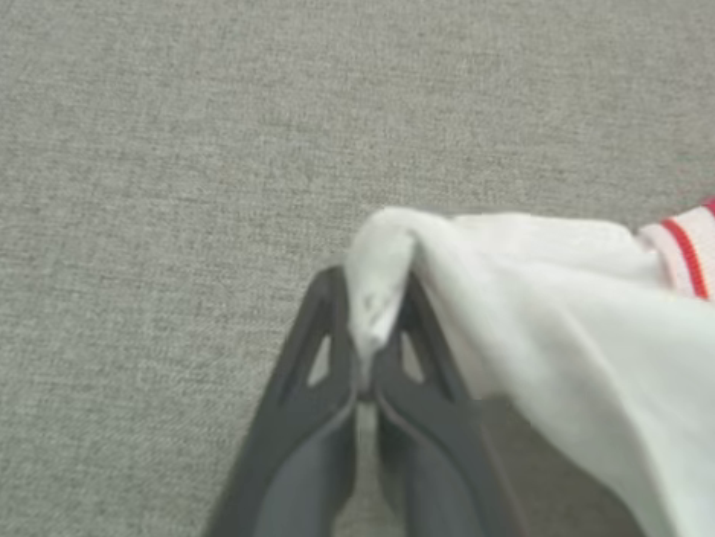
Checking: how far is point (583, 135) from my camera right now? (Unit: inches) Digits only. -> 8.2
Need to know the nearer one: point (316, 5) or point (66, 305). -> point (66, 305)
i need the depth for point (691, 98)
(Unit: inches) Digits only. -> 8.7
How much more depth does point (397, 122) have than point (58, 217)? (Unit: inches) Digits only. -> 1.2
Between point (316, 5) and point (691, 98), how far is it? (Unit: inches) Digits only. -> 4.6
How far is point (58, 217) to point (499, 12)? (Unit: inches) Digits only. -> 5.9
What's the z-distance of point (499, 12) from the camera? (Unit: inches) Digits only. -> 9.3
